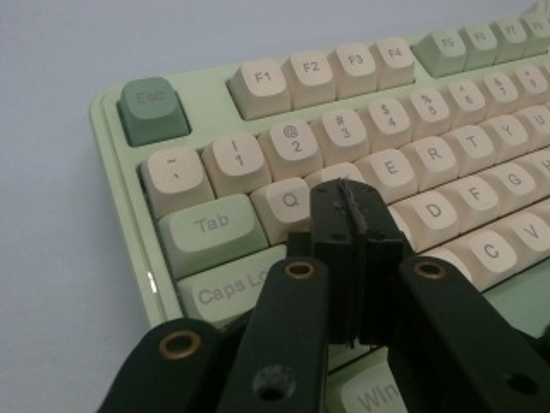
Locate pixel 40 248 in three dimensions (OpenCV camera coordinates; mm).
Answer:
(-78, 14, 130)

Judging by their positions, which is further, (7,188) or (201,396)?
(7,188)

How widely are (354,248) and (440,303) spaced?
2.1 cm

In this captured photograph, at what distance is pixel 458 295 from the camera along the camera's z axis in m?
0.063

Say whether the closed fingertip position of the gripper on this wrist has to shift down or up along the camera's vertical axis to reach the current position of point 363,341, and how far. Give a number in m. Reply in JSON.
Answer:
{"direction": "down", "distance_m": 0.027}

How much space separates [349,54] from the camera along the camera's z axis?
13.9 cm

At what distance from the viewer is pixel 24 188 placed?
0.142m

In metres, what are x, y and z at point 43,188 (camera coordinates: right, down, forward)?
(-0.084, -0.007, 0.143)

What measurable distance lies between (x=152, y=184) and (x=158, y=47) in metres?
0.113

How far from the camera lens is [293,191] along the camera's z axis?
11.3 cm

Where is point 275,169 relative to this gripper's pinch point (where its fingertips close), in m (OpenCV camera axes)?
(-0.018, -0.014, 0.007)

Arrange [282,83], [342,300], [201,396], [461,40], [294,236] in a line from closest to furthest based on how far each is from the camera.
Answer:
1. [201,396]
2. [342,300]
3. [294,236]
4. [282,83]
5. [461,40]

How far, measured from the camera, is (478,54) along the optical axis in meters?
0.155

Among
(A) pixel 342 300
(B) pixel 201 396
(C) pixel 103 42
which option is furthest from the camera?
(C) pixel 103 42

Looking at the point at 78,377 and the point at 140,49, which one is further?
the point at 140,49

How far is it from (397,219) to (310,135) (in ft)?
0.127

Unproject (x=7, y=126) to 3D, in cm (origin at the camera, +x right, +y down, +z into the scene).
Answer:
(-10.5, -3.2, 15.5)

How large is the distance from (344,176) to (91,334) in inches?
3.63

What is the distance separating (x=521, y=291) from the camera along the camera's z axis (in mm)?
108

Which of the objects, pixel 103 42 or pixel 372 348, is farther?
pixel 103 42

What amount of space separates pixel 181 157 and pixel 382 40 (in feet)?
0.308

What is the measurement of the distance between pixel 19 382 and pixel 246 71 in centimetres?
11.5

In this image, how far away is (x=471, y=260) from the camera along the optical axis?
10.8 cm

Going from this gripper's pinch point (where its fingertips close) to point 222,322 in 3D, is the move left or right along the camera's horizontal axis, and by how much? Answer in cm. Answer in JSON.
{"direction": "left", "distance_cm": 3.1}

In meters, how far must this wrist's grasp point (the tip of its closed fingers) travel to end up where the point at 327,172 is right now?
0.015

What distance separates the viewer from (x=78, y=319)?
0.394ft

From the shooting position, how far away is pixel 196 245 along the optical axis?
0.329 feet
